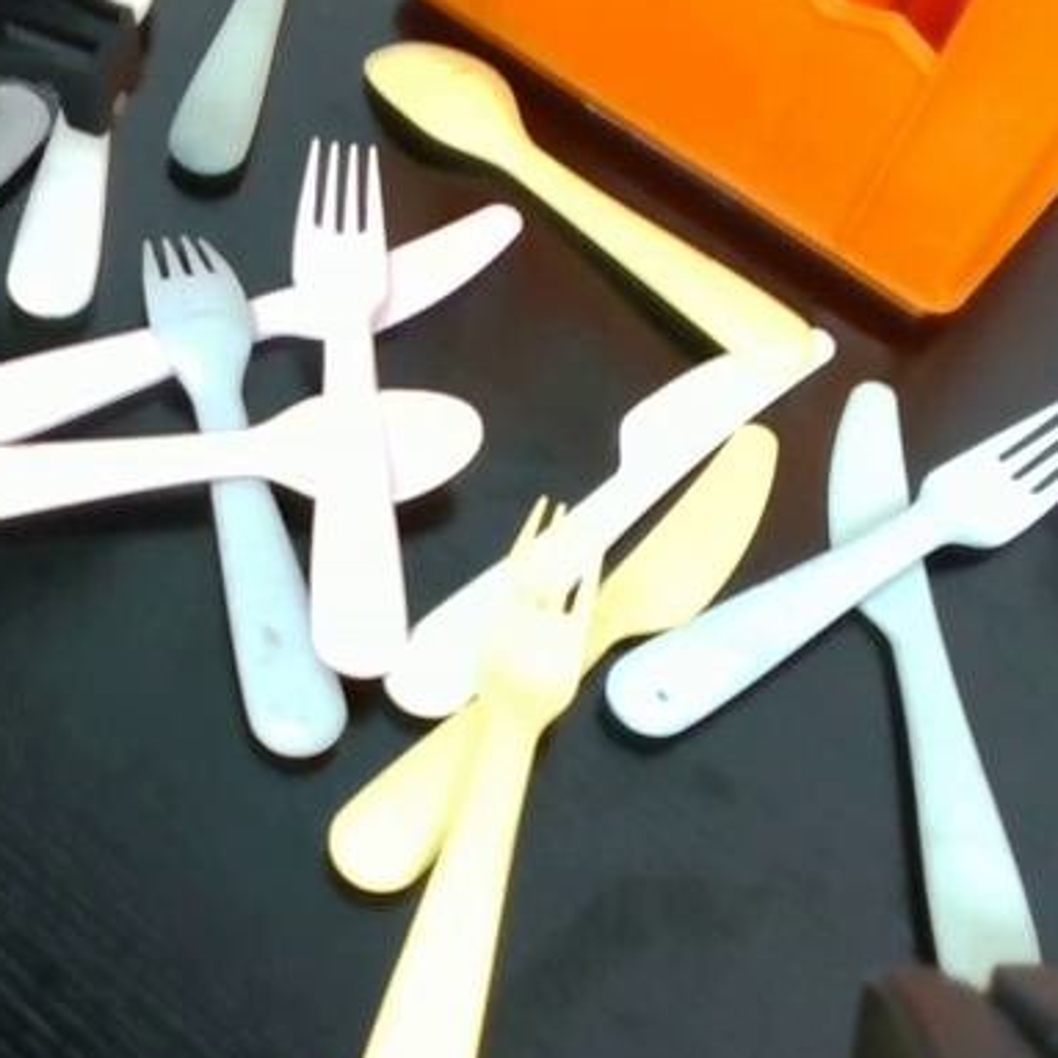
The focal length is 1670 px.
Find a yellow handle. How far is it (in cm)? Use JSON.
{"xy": [716, 299], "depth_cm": 45.1}
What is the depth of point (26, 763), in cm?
36.0
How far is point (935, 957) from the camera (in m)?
0.363
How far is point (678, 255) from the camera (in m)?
0.459
